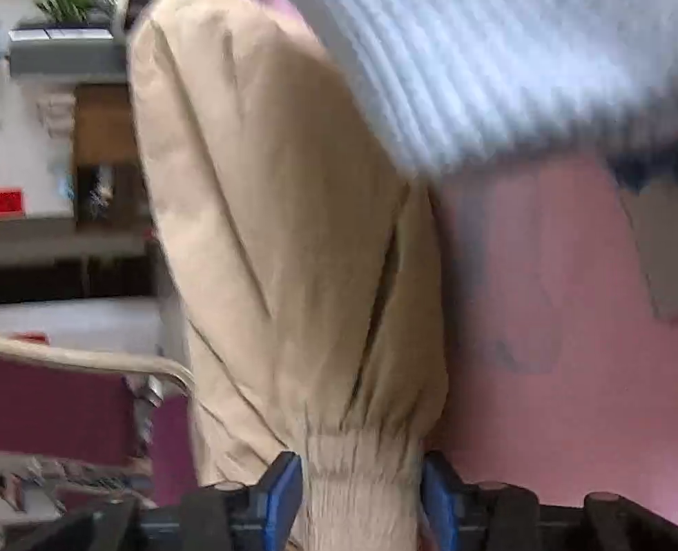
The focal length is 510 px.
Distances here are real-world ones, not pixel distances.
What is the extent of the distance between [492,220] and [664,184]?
61mm

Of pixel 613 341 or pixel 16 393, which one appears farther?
pixel 16 393

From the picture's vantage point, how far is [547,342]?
12.4 cm

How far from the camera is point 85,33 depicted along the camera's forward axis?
6.162ft

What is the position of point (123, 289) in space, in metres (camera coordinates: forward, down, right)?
(3.910, 0.077, -1.744)

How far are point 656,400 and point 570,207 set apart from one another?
2.01 inches

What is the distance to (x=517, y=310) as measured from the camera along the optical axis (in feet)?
0.44

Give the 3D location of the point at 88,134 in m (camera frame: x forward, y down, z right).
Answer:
(2.067, -0.663, -1.121)

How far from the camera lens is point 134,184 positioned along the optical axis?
2.35 meters

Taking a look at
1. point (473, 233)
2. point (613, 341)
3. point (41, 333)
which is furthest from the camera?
point (41, 333)

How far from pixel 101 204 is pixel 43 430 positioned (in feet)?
6.25

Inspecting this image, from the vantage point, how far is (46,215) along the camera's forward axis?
2.63 m

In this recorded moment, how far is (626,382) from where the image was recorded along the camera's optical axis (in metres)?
0.10

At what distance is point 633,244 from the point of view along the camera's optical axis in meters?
0.10

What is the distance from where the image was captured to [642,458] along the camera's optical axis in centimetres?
9.4

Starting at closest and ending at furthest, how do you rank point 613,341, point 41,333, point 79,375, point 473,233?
point 613,341
point 473,233
point 79,375
point 41,333

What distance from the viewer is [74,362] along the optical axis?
62.1 cm

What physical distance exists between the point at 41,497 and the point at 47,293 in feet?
7.62

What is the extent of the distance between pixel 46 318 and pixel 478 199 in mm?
3966

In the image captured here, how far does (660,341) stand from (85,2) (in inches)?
96.18

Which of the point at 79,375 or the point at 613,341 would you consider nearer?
the point at 613,341

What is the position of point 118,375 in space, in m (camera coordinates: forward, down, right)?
(0.658, 0.131, -0.307)

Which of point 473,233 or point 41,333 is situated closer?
point 473,233
